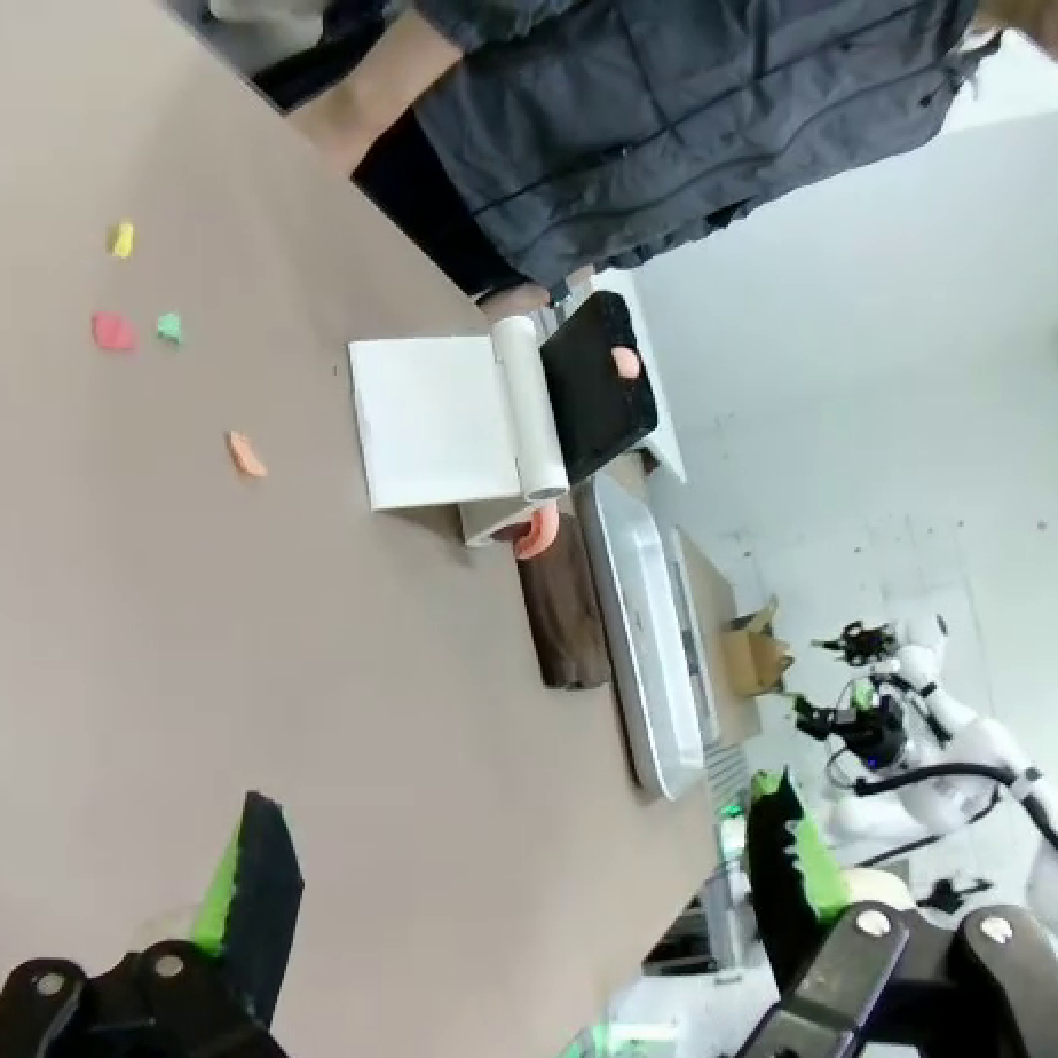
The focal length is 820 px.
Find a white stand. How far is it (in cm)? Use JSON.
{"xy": [454, 411], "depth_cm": 46.4}
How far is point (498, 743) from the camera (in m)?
0.526
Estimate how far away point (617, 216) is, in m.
0.715
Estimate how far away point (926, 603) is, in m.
3.619
